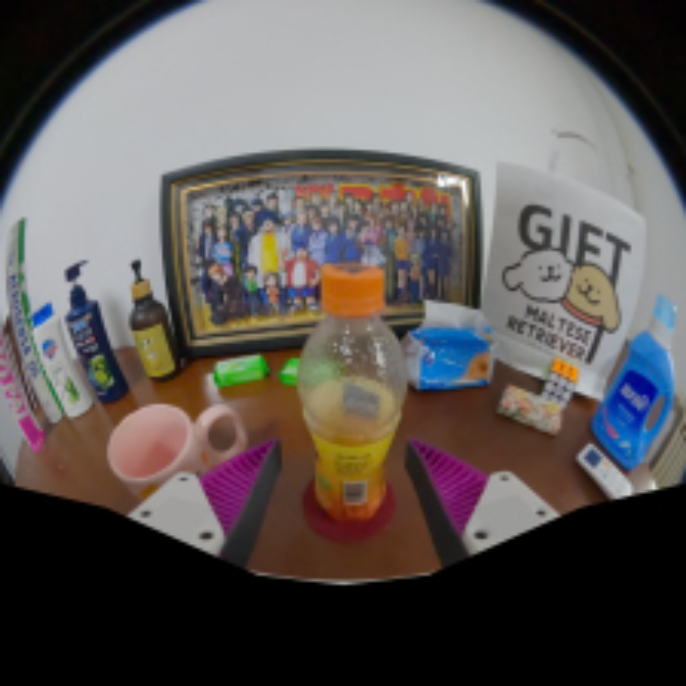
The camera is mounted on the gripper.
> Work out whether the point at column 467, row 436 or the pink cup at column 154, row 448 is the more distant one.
The point at column 467, row 436.
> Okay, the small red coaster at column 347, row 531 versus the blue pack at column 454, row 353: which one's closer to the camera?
The small red coaster.
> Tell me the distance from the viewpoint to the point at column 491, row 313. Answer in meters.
0.420m.
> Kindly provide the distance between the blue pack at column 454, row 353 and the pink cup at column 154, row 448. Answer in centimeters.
39.0cm.
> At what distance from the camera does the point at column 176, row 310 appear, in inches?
15.9in.
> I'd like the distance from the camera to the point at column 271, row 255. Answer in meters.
0.429m.
